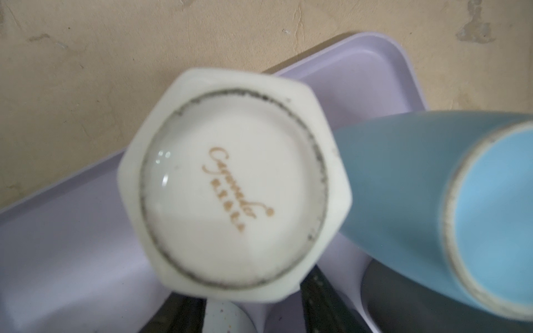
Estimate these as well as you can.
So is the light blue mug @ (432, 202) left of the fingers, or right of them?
Right
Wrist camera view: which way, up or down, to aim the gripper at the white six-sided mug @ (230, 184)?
Up
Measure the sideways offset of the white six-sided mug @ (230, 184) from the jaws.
0.6 centimeters left
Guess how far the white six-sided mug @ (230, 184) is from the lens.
4.8 centimeters
